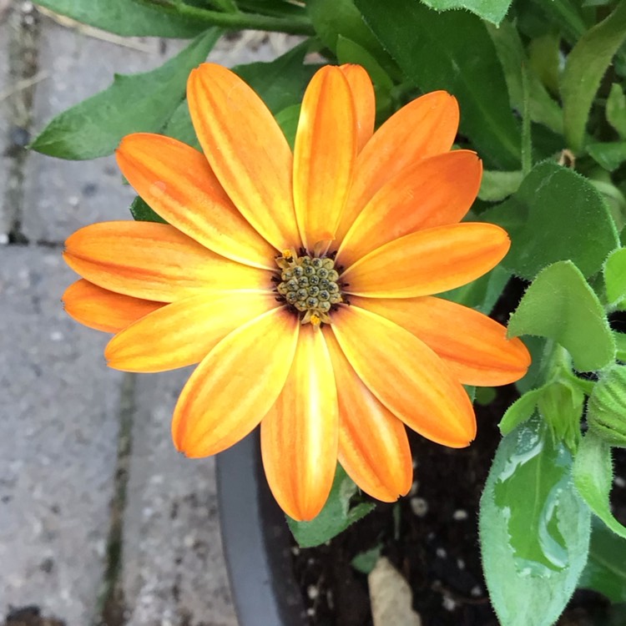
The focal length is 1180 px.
Depth comparison between the yellow-streaked petal at [153, 261] and the green leaf at [124, 108]: which is farther?
Answer:
the green leaf
Which one is more in the foreground, the spot at pixel [163, 22] or the spot at pixel [600, 244]?
Answer:
the spot at pixel [600, 244]
how far between the green leaf at [124, 108] and the yellow-streaked petal at [153, 261]
Answer:
about 5.9 cm
Where along the depth axis is the spot at pixel [369, 186], counting from the camera?
Answer:
about 16.2 cm
Estimate the real-world distance between the spot at pixel [163, 22] and the spot at pixel [215, 245].
Answer:
about 6.7 cm
Can you measure the spot at pixel [600, 244] to the spot at pixel [369, 186]?
Answer:
about 3.3 cm
